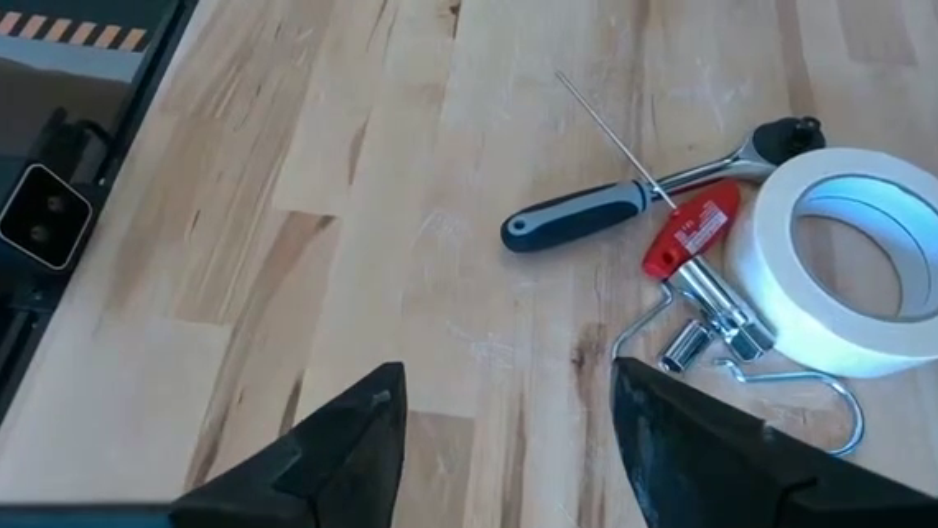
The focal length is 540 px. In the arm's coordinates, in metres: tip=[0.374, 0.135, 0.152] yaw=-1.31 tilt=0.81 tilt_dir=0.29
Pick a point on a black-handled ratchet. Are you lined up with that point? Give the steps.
Black-handled ratchet: at (594, 209)
Going straight down, the gripper lands at: (491, 479)
Offset right in the image ≈ 0.057 m
Offset up in the image ≈ 0.133 m
Image right, in the arm's axes = (cos(yaw), sin(yaw)) = (cos(-1.31), sin(-1.31)) = (0.258, -0.966)
Image up, in the arm's axes = (-sin(yaw), cos(yaw)) = (0.966, 0.258)
Move = offset right * image right + offset up * image up = 0.057 * (0.258, -0.966) + 0.133 * (0.966, 0.258) = (0.143, -0.021) m
Goal = tip + move = (0.374, 0.135) + (0.143, -0.021) = (0.517, 0.114) m
Length of the move = sqrt(0.143^2 + (-0.021)^2) = 0.145 m
Lined up (within 0.02 m)? 0.145 >= 0.02, so no
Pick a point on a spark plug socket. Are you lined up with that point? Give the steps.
Spark plug socket: at (724, 329)
Going straight down, the gripper lands at: (491, 479)
Offset right in the image ≈ 0.117 m
Offset up in the image ≈ 0.068 m
Image right, in the arm's axes = (cos(yaw), sin(yaw)) = (cos(-1.31), sin(-1.31)) = (0.258, -0.966)
Image up, in the arm's axes = (-sin(yaw), cos(yaw)) = (0.966, 0.258)
Move = offset right * image right + offset up * image up = 0.117 * (0.258, -0.966) + 0.068 * (0.966, 0.258) = (0.096, -0.095) m
Goal = tip + move = (0.374, 0.135) + (0.096, -0.095) = (0.470, 0.040) m
Length of the move = sqrt(0.096^2 + (-0.095)^2) = 0.135 m
Lined up (within 0.02 m)? 0.135 >= 0.02, so no
